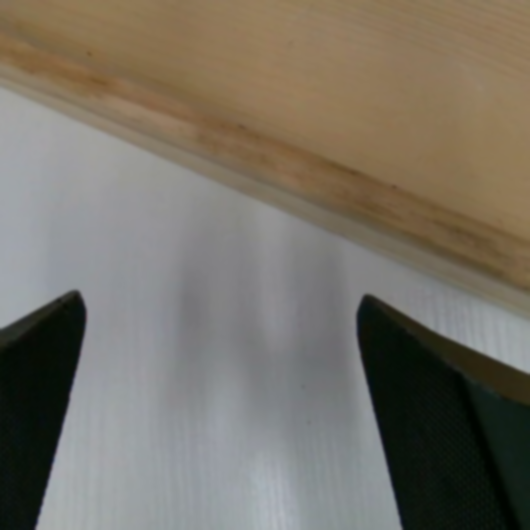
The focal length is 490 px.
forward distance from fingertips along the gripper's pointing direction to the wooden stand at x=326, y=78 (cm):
13.5
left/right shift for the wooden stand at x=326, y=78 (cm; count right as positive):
5.0
